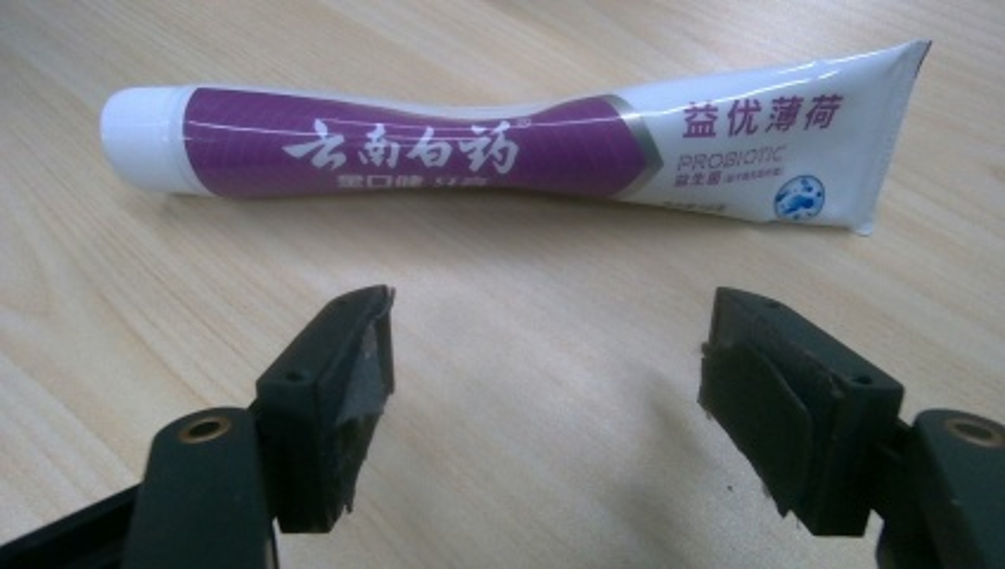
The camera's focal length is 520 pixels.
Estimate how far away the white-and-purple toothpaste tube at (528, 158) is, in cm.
13.0
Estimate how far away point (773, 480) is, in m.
0.08
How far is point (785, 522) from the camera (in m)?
0.11
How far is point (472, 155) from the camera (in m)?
0.12
